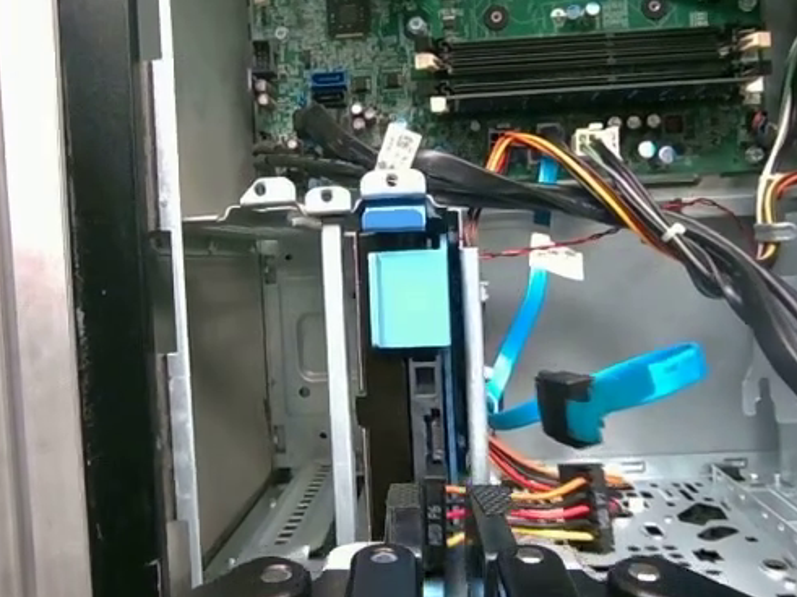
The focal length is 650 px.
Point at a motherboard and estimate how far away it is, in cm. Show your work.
Position in the image: (469, 7)
Edges: (252, 23), (760, 23)
Size in the image = 760 − 252 = 508 px
Physical size ≈ 24.2 cm
Depth = focal length × physical size ÷ size in the image = 650 × 24.2 ÷ 508 = 31.0 cm
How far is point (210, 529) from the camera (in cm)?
22.4
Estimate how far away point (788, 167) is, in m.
0.310
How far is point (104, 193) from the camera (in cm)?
16.1
